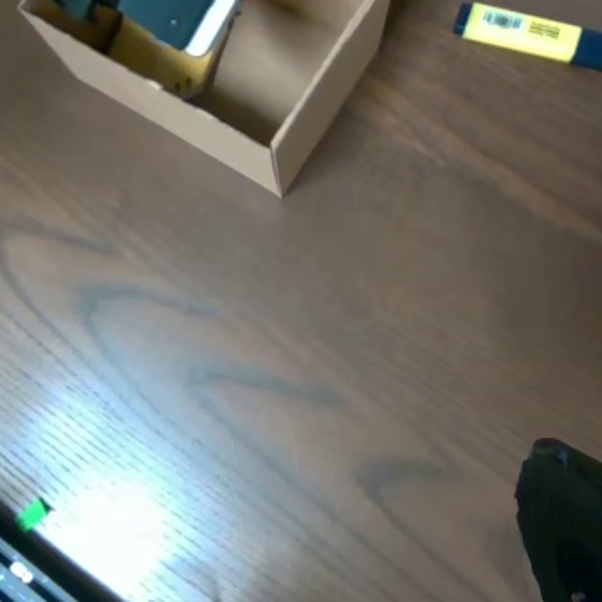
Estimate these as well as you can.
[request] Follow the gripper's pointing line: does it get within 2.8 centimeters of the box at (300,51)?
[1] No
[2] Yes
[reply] 1
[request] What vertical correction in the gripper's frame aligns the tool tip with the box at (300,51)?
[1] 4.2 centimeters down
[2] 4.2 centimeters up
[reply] 2
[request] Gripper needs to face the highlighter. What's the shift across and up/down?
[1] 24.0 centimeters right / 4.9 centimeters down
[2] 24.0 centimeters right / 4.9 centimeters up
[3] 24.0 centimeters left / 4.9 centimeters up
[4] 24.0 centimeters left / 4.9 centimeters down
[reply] 2
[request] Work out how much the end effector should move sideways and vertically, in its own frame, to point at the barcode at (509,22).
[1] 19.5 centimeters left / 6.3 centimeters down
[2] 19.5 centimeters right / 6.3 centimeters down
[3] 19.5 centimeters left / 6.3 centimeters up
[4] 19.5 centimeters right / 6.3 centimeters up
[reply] 4
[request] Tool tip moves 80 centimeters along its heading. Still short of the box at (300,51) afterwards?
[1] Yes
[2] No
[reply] 2
